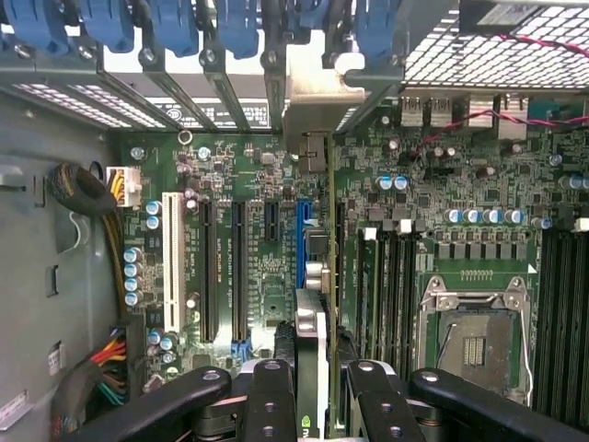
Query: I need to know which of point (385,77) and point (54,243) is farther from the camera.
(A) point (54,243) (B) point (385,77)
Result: (A) point (54,243)
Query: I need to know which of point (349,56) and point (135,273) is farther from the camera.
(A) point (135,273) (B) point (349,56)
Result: (A) point (135,273)
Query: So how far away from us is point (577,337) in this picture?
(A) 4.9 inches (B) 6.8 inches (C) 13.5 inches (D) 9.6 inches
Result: (D) 9.6 inches
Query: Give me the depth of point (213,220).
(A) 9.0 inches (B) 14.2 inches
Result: (A) 9.0 inches
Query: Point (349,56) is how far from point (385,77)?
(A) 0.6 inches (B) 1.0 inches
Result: (A) 0.6 inches
